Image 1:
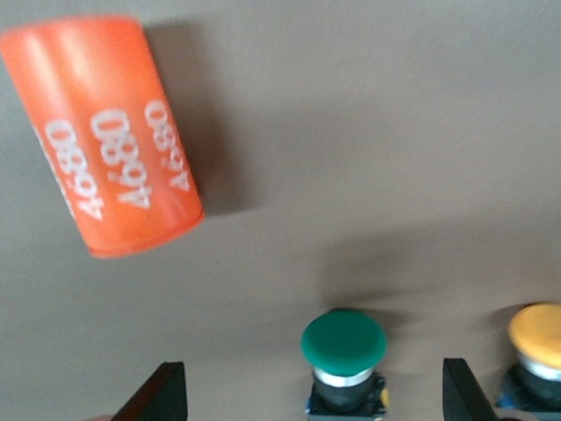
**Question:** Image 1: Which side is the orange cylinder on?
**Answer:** left

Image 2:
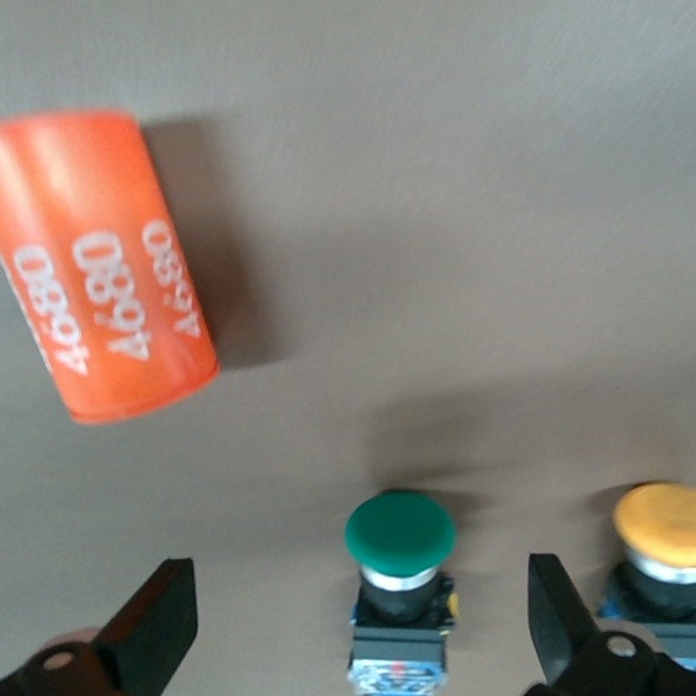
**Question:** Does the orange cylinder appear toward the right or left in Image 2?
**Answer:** left

